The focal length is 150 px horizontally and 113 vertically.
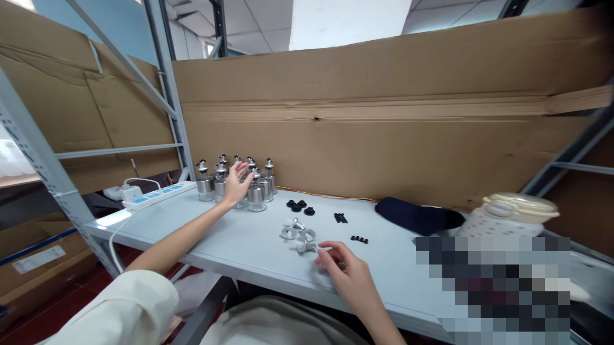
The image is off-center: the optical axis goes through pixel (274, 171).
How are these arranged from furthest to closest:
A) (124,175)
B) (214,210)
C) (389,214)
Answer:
(124,175), (389,214), (214,210)

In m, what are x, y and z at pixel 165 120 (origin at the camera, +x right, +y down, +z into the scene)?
(-0.434, -0.269, 0.603)

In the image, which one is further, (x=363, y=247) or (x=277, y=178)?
(x=277, y=178)

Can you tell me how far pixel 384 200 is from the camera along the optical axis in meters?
0.471

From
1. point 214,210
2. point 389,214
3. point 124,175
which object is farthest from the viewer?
point 124,175

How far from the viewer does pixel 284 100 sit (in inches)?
20.16

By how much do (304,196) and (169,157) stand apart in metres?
0.614

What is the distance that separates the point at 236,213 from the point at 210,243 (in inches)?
5.12

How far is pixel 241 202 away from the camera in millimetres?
526

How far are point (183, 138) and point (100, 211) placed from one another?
1.709 m

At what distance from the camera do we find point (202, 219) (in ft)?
1.026

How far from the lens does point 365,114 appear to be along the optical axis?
0.451 m

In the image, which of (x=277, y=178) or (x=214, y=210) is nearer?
(x=214, y=210)

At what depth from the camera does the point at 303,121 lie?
20.11 inches

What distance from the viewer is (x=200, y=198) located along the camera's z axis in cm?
54.6

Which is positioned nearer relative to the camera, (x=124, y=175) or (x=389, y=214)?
(x=389, y=214)

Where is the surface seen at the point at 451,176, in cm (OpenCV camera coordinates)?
(53.1, 2.1, 45.2)

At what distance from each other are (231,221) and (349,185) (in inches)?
17.07

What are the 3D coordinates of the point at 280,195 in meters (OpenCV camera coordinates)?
(0.025, 0.121, 0.581)

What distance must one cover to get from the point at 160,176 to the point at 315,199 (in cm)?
123.7

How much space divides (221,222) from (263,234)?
0.131 metres

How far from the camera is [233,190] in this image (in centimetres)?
35.3

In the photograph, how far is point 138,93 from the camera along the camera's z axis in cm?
49.8
